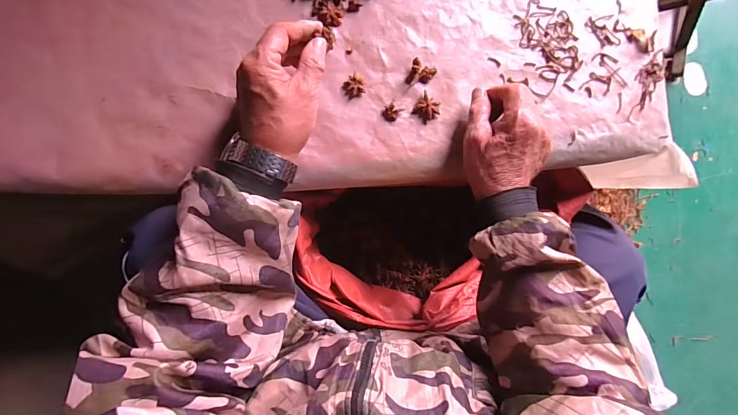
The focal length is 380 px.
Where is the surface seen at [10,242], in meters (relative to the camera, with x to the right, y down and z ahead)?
(-0.617, 0.060, 0.646)

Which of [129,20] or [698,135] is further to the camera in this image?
[698,135]

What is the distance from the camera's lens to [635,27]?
0.455 metres

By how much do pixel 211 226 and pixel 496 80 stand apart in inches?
13.65

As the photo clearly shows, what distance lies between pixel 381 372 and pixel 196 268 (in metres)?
0.176

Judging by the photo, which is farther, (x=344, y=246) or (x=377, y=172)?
(x=344, y=246)

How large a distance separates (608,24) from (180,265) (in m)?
0.535

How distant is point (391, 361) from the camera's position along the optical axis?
0.342 metres

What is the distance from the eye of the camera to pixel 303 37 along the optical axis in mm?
346

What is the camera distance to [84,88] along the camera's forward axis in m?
0.375

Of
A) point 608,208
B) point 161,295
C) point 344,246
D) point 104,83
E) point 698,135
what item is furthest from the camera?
point 698,135

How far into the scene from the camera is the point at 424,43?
1.404 feet

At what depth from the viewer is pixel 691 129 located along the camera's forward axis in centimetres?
109.6

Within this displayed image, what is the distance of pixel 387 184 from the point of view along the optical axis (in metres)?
0.428

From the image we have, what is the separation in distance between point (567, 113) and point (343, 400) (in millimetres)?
394

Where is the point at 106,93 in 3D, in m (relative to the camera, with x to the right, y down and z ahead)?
(-0.265, -0.115, 0.379)

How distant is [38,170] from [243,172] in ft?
0.702

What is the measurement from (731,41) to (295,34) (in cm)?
144.5

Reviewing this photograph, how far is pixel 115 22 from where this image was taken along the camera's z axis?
383mm

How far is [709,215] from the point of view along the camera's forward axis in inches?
42.15

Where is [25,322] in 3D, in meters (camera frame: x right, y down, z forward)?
(-0.697, 0.233, 0.763)

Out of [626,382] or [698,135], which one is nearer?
[626,382]

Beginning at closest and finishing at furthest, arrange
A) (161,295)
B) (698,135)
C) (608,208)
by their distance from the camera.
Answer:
(161,295), (608,208), (698,135)
